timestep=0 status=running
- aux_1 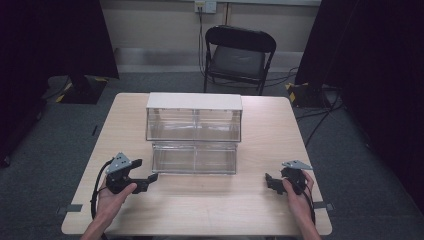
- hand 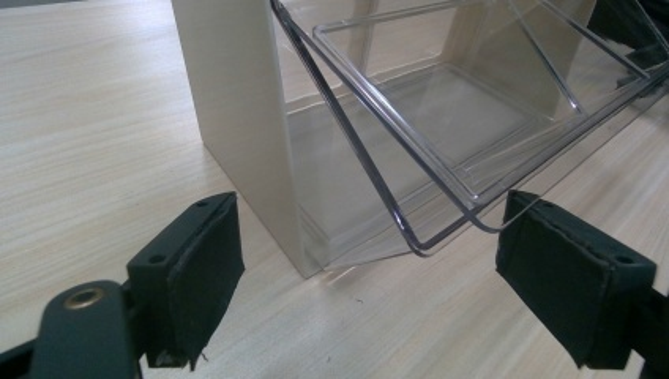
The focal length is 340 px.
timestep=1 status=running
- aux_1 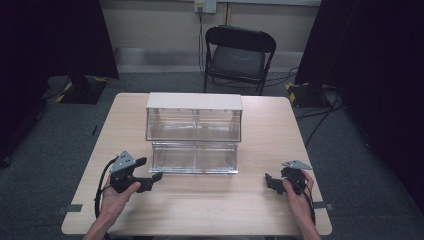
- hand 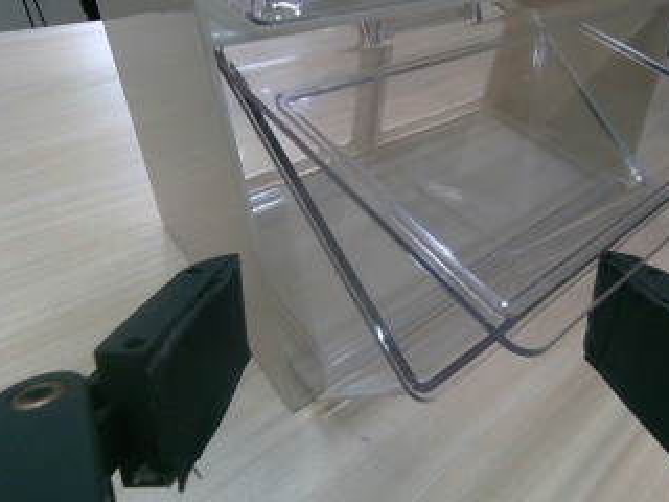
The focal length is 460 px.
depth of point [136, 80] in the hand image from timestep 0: 27.6 cm.
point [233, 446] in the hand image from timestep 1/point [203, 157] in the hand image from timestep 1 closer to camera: Point [203, 157] in the hand image from timestep 1.
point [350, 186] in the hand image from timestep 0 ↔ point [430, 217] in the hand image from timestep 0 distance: 5.2 cm.
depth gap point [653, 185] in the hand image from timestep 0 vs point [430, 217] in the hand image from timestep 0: 4.8 cm.
